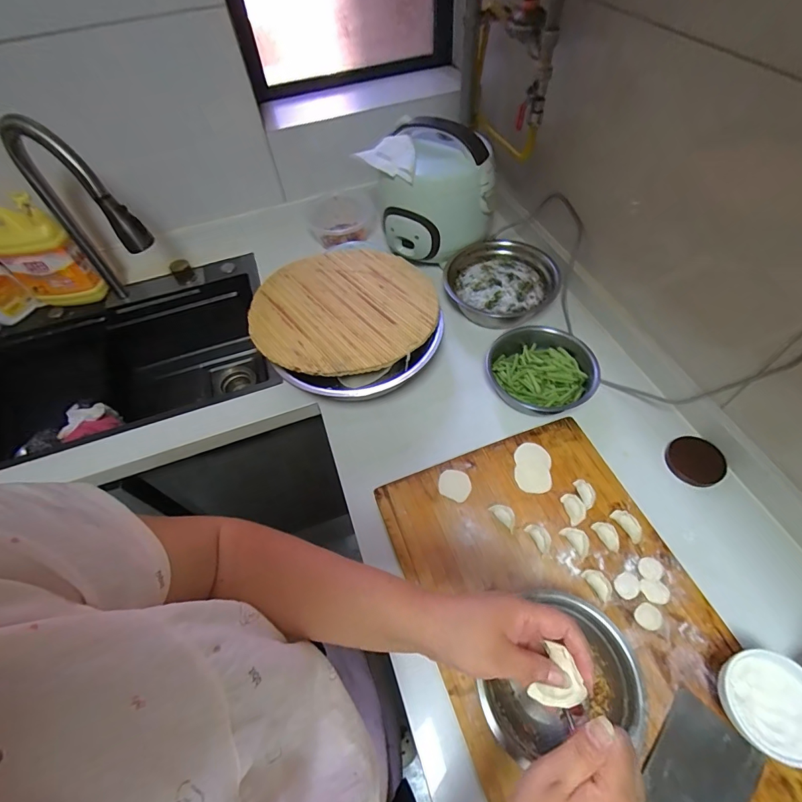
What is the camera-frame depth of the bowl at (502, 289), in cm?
85.1
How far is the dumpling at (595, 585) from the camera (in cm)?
53.4
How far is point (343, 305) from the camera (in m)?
0.762
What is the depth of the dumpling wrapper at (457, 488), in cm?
63.3
